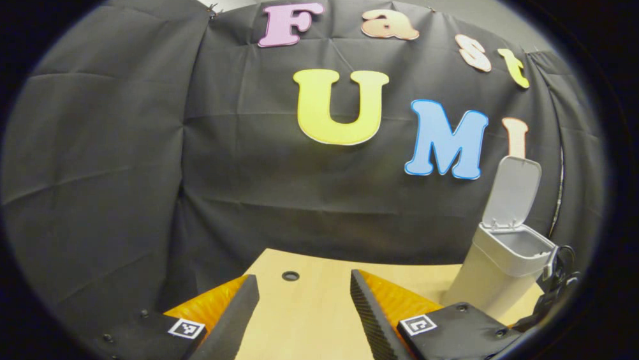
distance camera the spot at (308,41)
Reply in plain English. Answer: Its depth is about 29.7 inches.
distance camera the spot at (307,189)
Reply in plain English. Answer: Its depth is about 30.7 inches.
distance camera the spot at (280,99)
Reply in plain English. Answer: Its depth is about 30.3 inches.
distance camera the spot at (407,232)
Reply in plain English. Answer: Its depth is about 29.8 inches.
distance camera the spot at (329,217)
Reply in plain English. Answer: Its depth is about 30.6 inches.
